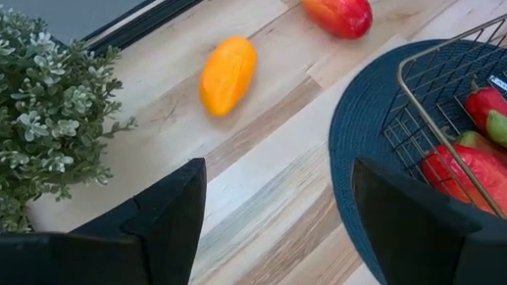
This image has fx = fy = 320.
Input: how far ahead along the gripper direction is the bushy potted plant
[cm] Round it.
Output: I'd say 12 centimetres.
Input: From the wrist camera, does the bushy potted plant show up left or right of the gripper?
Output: Looks like left.
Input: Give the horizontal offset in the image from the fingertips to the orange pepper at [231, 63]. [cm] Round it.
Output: Approximately 3 centimetres left.
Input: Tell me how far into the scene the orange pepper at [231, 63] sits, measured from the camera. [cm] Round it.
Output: Around 38 centimetres.
